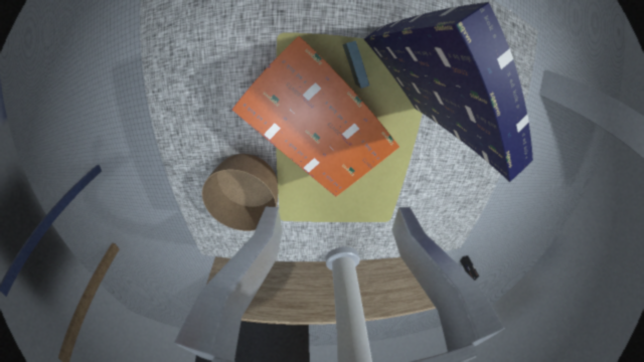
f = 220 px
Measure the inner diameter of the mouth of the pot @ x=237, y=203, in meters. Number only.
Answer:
0.134
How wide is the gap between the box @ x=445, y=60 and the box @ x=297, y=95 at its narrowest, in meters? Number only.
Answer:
0.067
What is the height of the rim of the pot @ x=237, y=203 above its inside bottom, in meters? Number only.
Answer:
0.065
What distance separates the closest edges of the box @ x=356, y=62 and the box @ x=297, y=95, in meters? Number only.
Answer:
0.011
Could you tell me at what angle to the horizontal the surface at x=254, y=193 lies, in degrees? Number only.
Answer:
0
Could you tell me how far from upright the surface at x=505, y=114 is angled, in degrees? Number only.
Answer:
90
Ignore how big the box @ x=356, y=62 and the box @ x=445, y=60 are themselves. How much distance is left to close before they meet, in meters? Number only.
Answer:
0.020
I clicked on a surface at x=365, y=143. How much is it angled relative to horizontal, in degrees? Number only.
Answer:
0
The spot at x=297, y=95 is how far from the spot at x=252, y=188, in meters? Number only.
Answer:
0.234
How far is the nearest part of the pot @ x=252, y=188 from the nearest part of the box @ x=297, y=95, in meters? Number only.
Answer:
0.068
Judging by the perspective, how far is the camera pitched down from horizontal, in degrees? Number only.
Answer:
56
